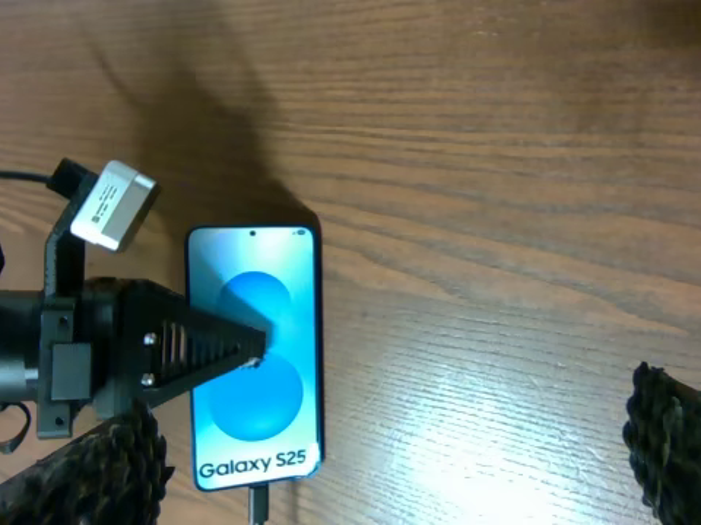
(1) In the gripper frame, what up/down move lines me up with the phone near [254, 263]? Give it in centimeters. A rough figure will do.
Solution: down by 5
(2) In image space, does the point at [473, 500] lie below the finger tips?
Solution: yes
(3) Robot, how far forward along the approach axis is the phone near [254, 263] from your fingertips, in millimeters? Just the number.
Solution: 180
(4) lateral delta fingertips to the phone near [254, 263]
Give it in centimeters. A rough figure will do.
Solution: left by 7
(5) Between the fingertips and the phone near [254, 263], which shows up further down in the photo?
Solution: the fingertips
